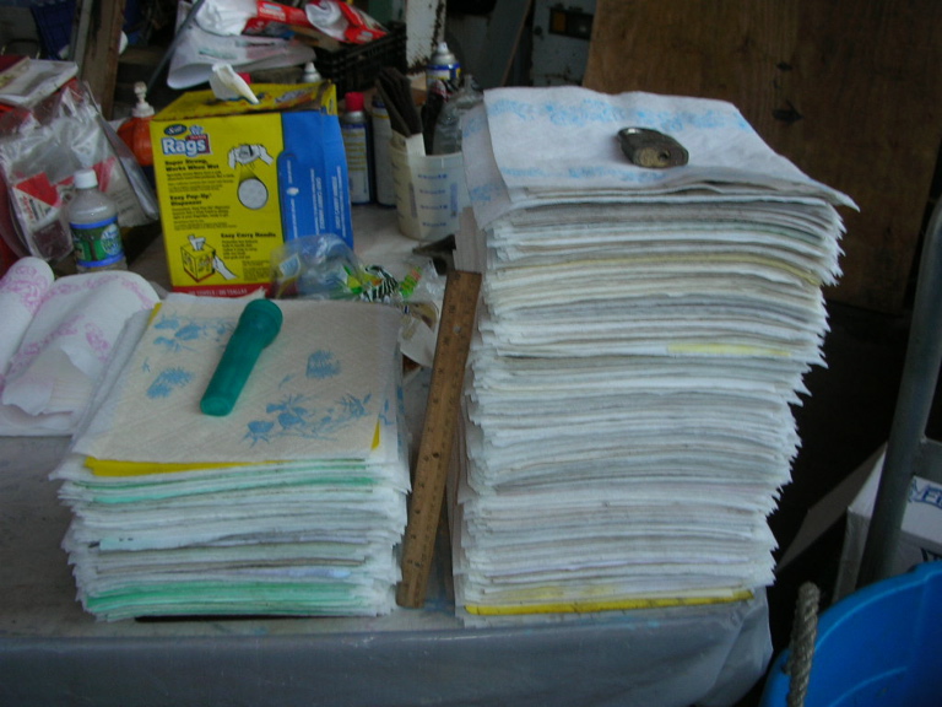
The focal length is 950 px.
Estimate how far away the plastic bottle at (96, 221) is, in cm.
148.8
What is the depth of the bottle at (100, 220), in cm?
148.8
